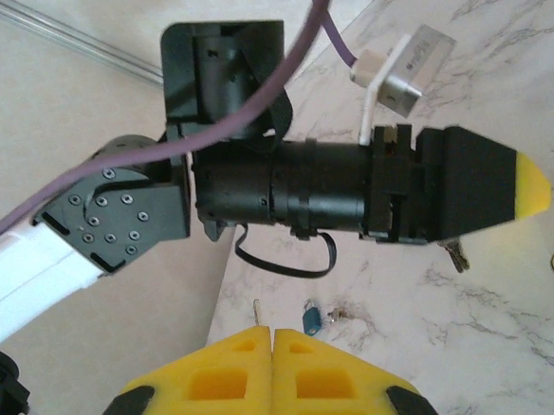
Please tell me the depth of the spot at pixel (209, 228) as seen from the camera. roughly 9.6 inches
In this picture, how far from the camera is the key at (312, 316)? roughly 16.6 inches
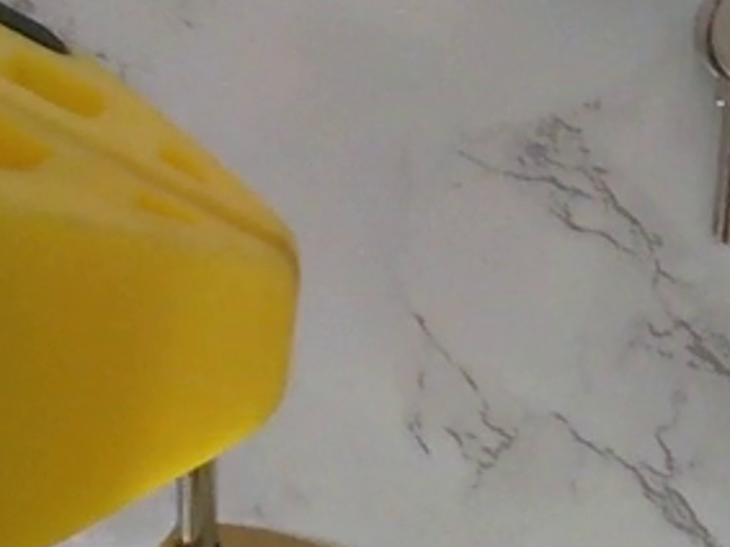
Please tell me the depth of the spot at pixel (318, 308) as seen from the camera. roughly 7.1 inches
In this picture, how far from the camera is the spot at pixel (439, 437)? roughly 6.8 inches
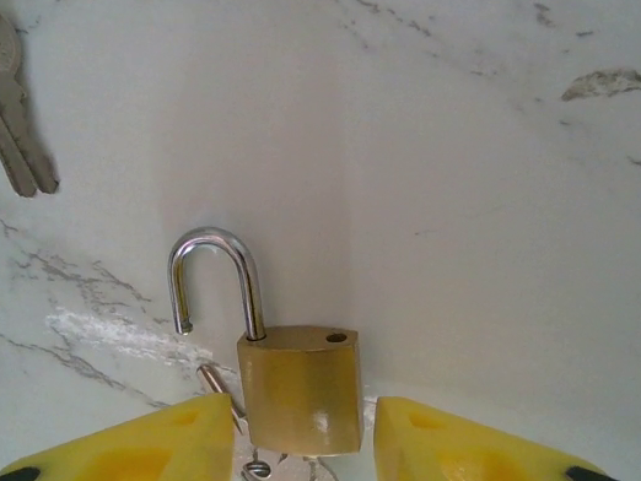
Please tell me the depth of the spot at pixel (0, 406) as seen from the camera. roughly 4.6 inches
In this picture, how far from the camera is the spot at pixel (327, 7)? roughly 3.5 inches
